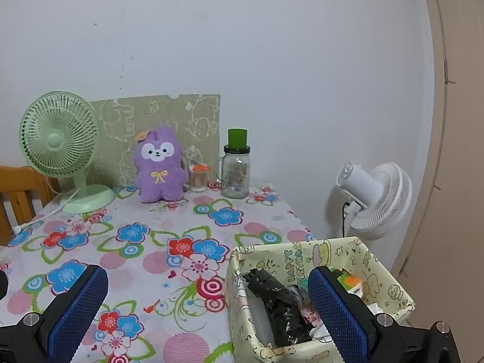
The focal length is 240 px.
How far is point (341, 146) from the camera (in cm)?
78.5
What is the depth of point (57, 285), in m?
0.342
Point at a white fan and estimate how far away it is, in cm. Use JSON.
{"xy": [380, 194], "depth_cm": 65.3}
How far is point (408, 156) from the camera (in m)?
0.825
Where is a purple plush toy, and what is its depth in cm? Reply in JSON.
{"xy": [162, 176], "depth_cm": 62.8}
